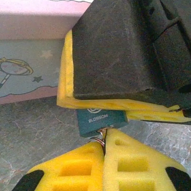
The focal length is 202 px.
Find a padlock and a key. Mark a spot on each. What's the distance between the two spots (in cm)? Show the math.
Padlock: at (100, 121), depth: about 8.7 cm
Key: at (103, 134), depth: about 9.0 cm
Difference in the image plane: about 0.7 cm
Depth difference = 9.0 - 8.7 = 0.3 cm
Straight-line distance = sqrt(difference in the image plane^2 + depth difference^2) = sqrt(0.7^2 + 0.3^2) = 0.8 cm
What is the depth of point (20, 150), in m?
0.150
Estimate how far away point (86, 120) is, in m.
0.090
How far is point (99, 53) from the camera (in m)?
0.070
